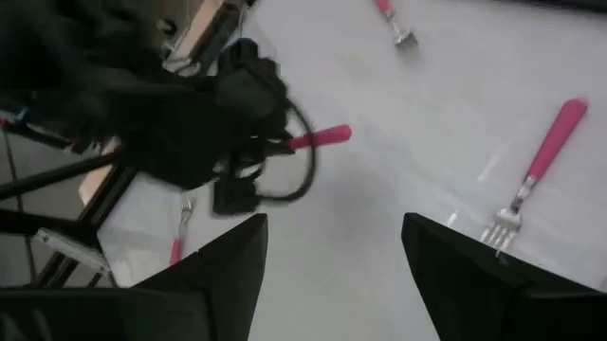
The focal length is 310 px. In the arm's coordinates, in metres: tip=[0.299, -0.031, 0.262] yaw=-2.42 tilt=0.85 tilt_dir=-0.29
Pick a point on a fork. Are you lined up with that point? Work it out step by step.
Fork: pixel (500, 232)
Where the gripper would land if it went straight down: (443, 260)
Error right in the image ≈ 0.058 m
Error up in the image ≈ 0.026 m
Image right, in the arm's axes = (cos(yaw), sin(yaw)) = (cos(-2.42), sin(-2.42)) = (-0.751, -0.661)
Image up, in the arm's axes = (-sin(yaw), cos(yaw)) = (0.661, -0.751)
Move = error right × image right + error up × image up = 0.058 × (-0.751, -0.661) + 0.026 × (0.661, -0.751) = (-0.026, -0.058) m
Goal = tip + move = (0.299, -0.031) + (-0.026, -0.058) = (0.273, -0.089) m
Distance to move = √((-0.026)² + (-0.058)²) = 0.064 m
Lined up (within 0.02 m)? 0.064 ≥ 0.02, so no
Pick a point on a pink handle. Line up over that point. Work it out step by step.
Pink handle: pixel (574, 109)
Where the gripper would land if it went straight down: (443, 260)
Error right in the image ≈ 0.141 m
Error up in the image ≈ 0.144 m
Image right, in the arm's axes = (cos(yaw), sin(yaw)) = (cos(-2.42), sin(-2.42)) = (-0.751, -0.661)
Image up, in the arm's axes = (-sin(yaw), cos(yaw)) = (0.661, -0.751)
Move = error right × image right + error up × image up = 0.141 × (-0.751, -0.661) + 0.144 × (0.661, -0.751) = (-0.011, -0.201) m
Goal = tip + move = (0.299, -0.031) + (-0.011, -0.201) = (0.288, -0.232) m
Distance to move = √((-0.011)² + (-0.201)²) = 0.201 m
Lined up before the move (within 0.02 m)? 0.201 ≥ 0.02, so no
